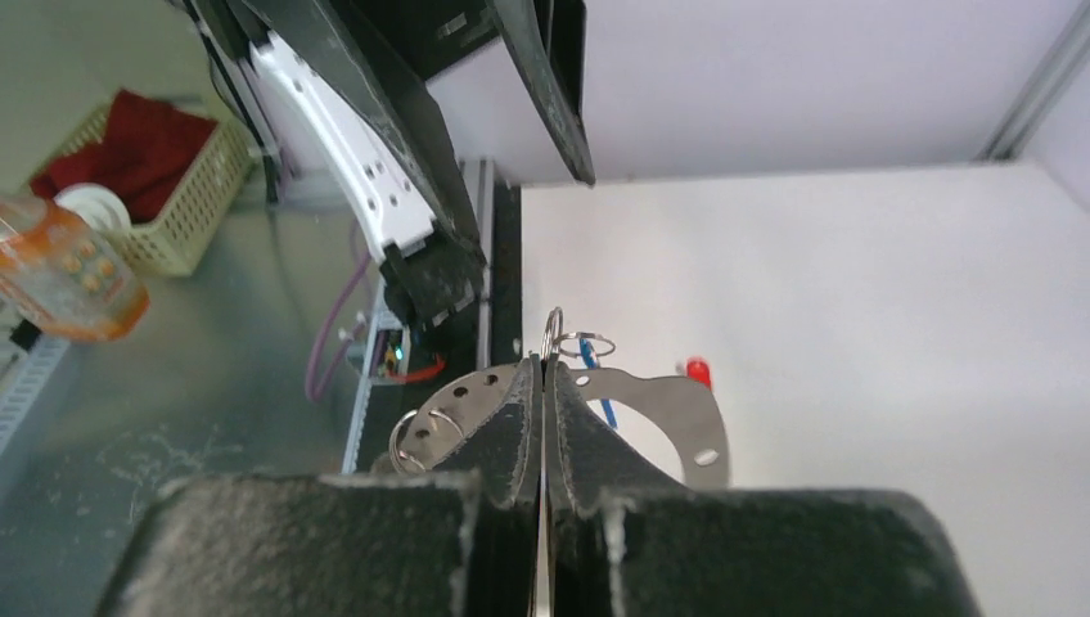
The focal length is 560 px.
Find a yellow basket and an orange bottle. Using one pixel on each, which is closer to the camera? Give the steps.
Yellow basket: pixel (161, 247), depth ≈ 61.4 cm
Orange bottle: pixel (70, 283), depth ≈ 52.9 cm
Comparison: 52.9 < 61.4
Answer: orange bottle
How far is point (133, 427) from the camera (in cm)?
53.4
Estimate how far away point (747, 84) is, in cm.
71.7
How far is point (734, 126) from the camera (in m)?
0.763
